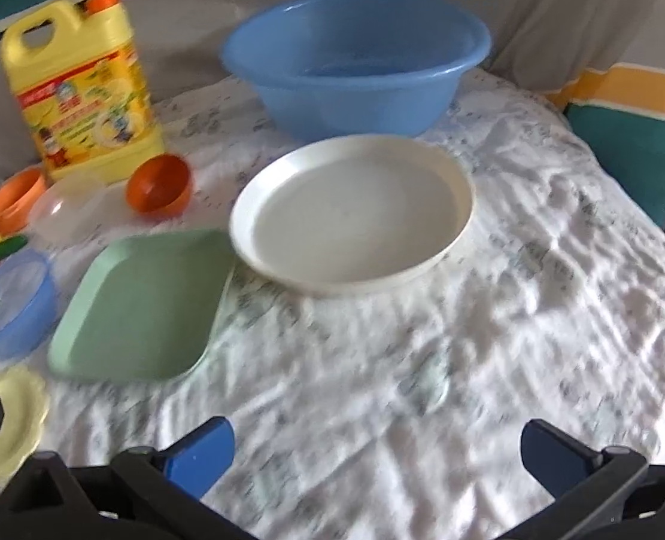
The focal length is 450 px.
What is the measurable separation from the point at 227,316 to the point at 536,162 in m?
0.305

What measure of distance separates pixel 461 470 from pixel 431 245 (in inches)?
6.61

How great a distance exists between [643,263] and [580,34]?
0.372 meters

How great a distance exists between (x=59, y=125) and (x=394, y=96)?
0.357 metres

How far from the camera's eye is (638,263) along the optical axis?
283mm

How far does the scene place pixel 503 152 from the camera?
39.4 centimetres

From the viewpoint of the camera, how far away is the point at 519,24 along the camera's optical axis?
0.494 meters

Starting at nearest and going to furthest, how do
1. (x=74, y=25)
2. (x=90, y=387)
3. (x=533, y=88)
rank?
(x=90, y=387) < (x=74, y=25) < (x=533, y=88)

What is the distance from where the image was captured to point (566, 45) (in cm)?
48.3

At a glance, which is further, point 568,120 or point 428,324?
point 568,120

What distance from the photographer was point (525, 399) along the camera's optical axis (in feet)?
0.732

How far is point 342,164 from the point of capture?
1.344ft

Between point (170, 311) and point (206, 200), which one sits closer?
point (170, 311)

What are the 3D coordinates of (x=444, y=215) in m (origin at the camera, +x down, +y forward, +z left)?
(-0.044, 0.339, -0.087)

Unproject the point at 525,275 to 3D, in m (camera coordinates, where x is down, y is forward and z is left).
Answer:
(0.002, 0.286, -0.132)

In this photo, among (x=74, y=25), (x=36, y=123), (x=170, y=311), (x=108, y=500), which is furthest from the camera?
(x=36, y=123)

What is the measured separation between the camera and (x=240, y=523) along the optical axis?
0.201 meters

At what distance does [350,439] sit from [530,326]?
0.421ft

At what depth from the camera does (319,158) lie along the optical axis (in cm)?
41.4

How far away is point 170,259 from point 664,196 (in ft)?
1.610

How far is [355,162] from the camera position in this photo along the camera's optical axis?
40.9cm

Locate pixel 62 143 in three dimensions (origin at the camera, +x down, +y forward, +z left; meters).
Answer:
(-0.149, 0.422, 0.306)
